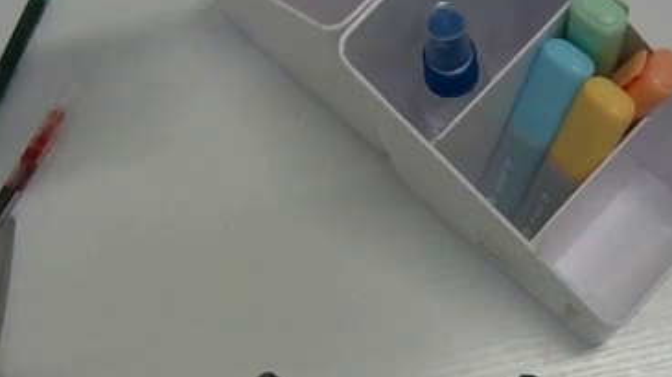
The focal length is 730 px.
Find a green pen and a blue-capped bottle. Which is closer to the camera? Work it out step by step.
Green pen: at (0, 79), depth ~ 43.9 cm
Blue-capped bottle: at (451, 54), depth ~ 27.3 cm
Comparison: 27.3 < 43.9
Answer: blue-capped bottle
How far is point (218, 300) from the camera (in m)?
0.394
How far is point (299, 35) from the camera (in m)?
0.310
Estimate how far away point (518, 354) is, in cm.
36.5
